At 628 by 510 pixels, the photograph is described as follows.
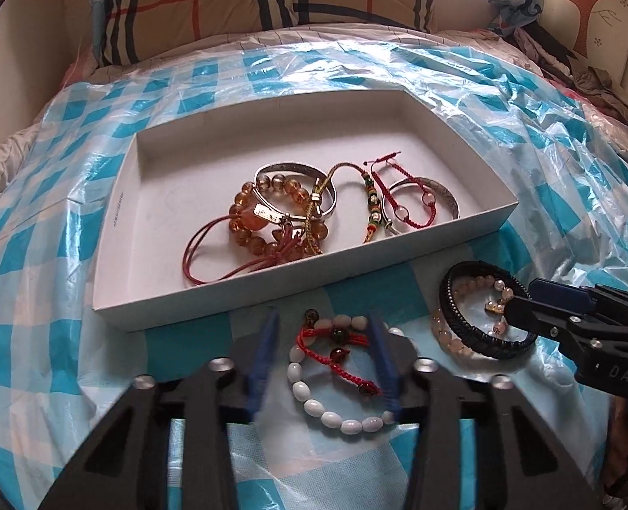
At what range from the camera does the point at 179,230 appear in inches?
6.95

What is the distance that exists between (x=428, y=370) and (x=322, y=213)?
12.3 centimetres

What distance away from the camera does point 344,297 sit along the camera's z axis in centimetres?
15.0

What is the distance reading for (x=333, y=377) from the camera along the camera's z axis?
0.123 m

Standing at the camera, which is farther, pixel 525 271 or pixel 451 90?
pixel 451 90

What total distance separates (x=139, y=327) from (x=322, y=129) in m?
0.228

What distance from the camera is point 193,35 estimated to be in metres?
0.525

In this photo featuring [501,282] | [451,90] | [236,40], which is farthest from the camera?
[236,40]

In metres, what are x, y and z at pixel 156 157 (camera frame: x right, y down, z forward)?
(-0.154, -0.094, 0.215)

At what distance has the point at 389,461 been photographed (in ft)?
0.302

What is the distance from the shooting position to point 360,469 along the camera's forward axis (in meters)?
0.090

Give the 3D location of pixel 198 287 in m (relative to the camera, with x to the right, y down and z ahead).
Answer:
(-0.053, 0.015, 0.115)

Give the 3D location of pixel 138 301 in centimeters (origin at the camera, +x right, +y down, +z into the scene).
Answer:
(-8.5, 2.3, 10.8)

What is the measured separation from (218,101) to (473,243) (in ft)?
1.122

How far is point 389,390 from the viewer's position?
75 millimetres

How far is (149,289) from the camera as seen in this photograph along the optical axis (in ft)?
0.496

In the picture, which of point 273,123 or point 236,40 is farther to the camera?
point 236,40

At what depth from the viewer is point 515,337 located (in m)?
0.129

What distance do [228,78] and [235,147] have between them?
11.97 inches

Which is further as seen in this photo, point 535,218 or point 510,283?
point 535,218

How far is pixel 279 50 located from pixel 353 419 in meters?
0.671

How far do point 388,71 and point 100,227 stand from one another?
0.478 m

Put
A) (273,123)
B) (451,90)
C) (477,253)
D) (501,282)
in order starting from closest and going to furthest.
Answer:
(501,282)
(477,253)
(273,123)
(451,90)
